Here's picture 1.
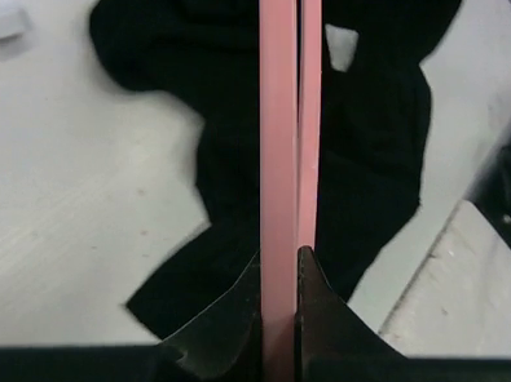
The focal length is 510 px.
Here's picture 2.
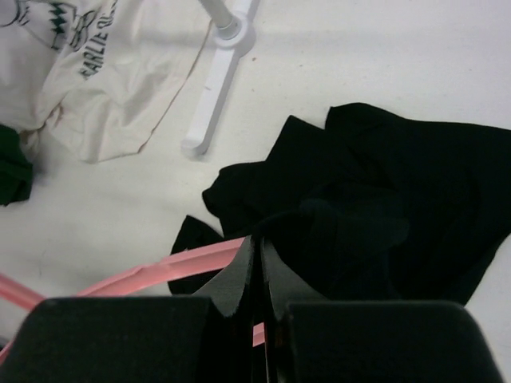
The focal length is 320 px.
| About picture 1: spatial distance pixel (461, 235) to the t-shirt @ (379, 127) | 142 mm. |
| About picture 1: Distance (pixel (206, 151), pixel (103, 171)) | 73 mm. |
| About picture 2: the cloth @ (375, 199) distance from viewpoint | 344 mm. |
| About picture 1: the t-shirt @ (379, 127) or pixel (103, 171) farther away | The t-shirt @ (379, 127). |
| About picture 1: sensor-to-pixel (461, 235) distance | 480 mm. |
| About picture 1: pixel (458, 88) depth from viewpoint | 562 mm. |
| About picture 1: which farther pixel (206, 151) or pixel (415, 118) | Pixel (415, 118). |
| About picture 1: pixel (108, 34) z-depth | 369 mm. |
